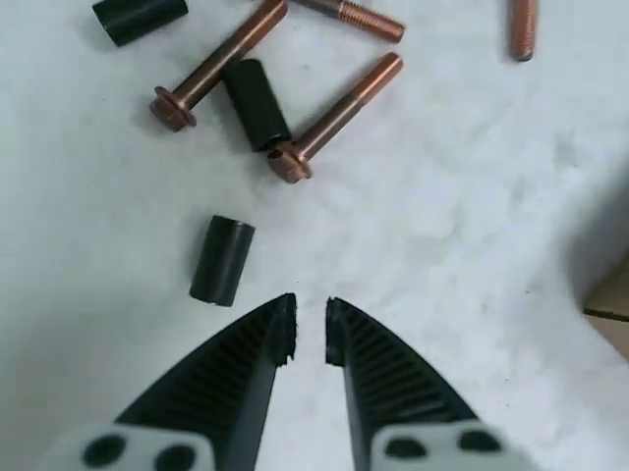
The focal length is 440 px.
With the gripper opened to 3.5 cm, will the lone black sleeve fit between the fingers?
Answer:
yep
